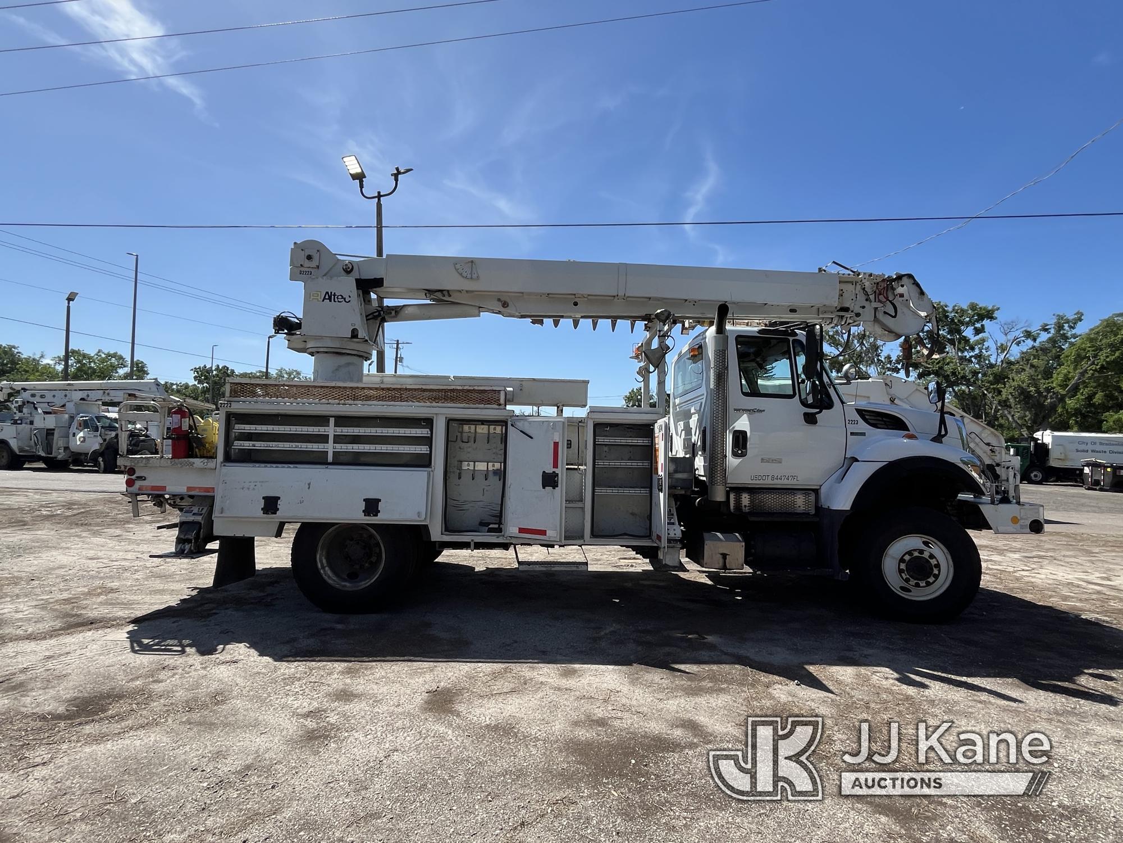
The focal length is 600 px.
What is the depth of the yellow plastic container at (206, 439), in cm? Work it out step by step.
Endpoints: (207, 417), (207, 457)
Real span: about 39.8 cm
Span in pixels = 457 - 417 = 40 px
Depth = focal length * real span / span in pixels = 600 * 39.8 / 40 = 597.0 cm
